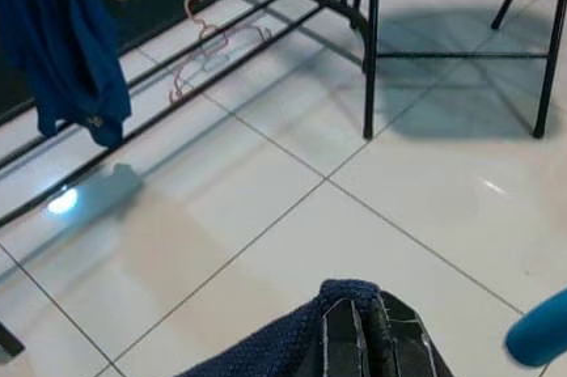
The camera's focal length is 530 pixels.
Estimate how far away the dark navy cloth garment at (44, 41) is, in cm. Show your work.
Actual size ~ 16.0 cm
Endpoints: (6, 49), (114, 27)
Apparent size = sqrt((114 - 6)**2 + (49 - 27)**2) = 110 px
Depth = focal length * actual size / apparent size = 530 * 16.0 / 110 = 77.1 cm
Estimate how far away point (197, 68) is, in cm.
122.4
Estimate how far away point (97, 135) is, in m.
0.922
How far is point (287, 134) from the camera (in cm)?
113.6
